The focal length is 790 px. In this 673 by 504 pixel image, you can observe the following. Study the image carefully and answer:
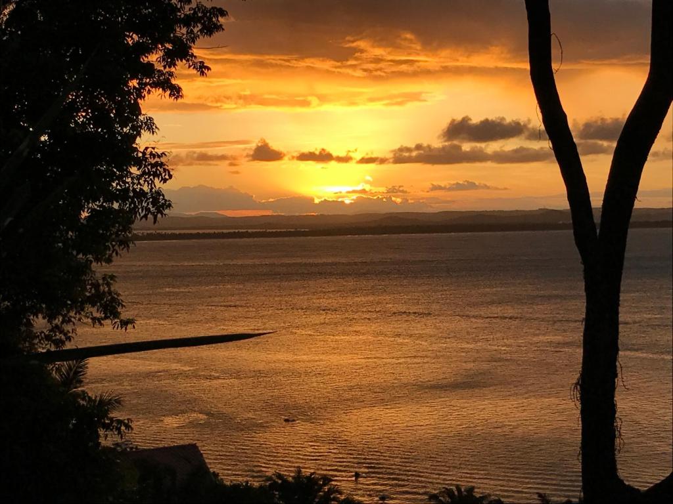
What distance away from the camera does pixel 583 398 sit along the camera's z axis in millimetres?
8188

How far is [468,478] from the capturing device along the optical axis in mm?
43500

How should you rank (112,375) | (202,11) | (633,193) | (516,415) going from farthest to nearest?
(112,375), (516,415), (202,11), (633,193)

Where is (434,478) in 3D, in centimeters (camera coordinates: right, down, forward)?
(541, 1256, 4375)

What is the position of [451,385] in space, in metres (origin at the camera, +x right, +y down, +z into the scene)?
(9.43, 10.94, 64.50)

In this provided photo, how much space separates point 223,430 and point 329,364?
74.9 ft

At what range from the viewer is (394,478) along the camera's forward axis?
44062mm

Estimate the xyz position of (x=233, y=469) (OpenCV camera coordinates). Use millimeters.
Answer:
(-5851, 12394, 44875)

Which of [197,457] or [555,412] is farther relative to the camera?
[555,412]

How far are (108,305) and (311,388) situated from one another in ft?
165

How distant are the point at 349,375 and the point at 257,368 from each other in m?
9.51

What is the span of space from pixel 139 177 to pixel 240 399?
47681 millimetres

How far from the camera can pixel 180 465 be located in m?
24.5

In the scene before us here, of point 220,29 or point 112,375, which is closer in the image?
point 220,29

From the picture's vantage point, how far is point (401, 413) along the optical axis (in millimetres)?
56844

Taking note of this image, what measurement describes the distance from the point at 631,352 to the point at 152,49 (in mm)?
72247

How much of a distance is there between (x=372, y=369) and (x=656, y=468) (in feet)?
103

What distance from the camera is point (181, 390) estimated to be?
63250mm

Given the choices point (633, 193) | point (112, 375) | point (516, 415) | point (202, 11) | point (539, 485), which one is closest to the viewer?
point (633, 193)

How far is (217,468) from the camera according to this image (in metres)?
44.6

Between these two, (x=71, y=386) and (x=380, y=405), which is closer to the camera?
(x=71, y=386)

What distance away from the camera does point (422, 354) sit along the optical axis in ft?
259

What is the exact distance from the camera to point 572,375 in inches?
2645
